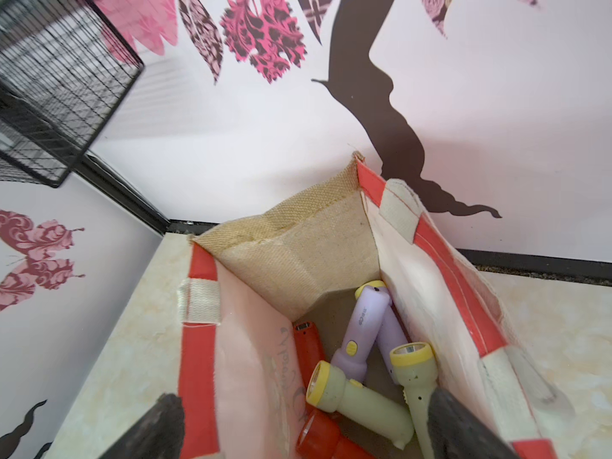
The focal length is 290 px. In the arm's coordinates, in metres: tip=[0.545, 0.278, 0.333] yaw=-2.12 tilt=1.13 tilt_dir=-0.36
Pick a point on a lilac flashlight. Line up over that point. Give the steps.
Lilac flashlight: pixel (351, 355)
Going straight down, the gripper lands at: (402, 452)
Gap right in the picture ≈ -0.040 m
Gap up in the picture ≈ 0.090 m
Picture right, in the arm's axes = (cos(yaw), sin(yaw)) = (cos(-2.12), sin(-2.12)) = (-0.522, -0.853)
Picture up, in the arm's axes = (-sin(yaw), cos(yaw)) = (0.853, -0.522)
Move = gap right · picture right + gap up · picture up = -0.040 · (-0.522, -0.853) + 0.090 · (0.853, -0.522) = (0.098, -0.013) m
New position = tip + move = (0.545, 0.278) + (0.098, -0.013) = (0.643, 0.265) m
Distance to move = √(0.098² + (-0.013)²) = 0.099 m
Lined up already (within 0.02 m)? 0.099 ≥ 0.02, so no
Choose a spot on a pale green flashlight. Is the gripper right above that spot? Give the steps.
Pale green flashlight: pixel (413, 357)
Going straight down, the gripper lands at: (402, 452)
Gap right in the picture ≈ 0.033 m
Gap up in the picture ≈ 0.073 m
Picture right, in the arm's axes = (cos(yaw), sin(yaw)) = (cos(-2.12), sin(-2.12)) = (-0.522, -0.853)
Picture up, in the arm's axes = (-sin(yaw), cos(yaw)) = (0.853, -0.522)
Move = gap right · picture right + gap up · picture up = 0.033 · (-0.522, -0.853) + 0.073 · (0.853, -0.522) = (0.045, -0.066) m
New position = tip + move = (0.545, 0.278) + (0.045, -0.066) = (0.590, 0.212) m
Distance to move = √(0.045² + (-0.066)²) = 0.080 m
Lined up (within 0.02 m)? 0.080 ≥ 0.02, so no
